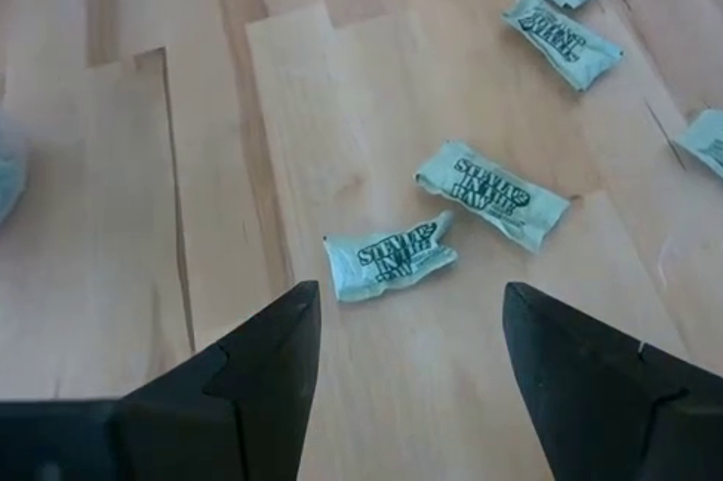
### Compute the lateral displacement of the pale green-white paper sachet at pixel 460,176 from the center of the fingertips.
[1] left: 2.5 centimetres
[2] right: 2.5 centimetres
[2]

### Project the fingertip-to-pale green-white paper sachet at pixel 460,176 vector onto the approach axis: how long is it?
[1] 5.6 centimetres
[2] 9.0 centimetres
[2]

